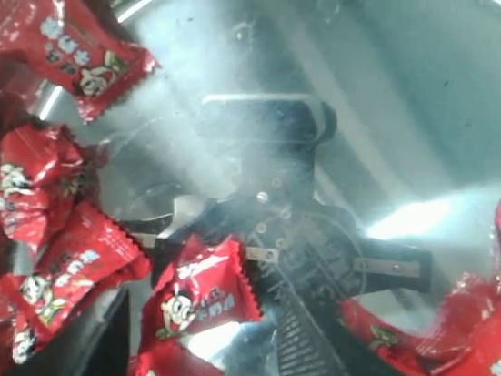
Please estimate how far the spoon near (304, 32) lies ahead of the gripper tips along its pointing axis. I don't see any spoon in this image.
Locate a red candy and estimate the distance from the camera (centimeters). (201, 301), 12.9 cm
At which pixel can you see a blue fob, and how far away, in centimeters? No blue fob in view, so I can't say.
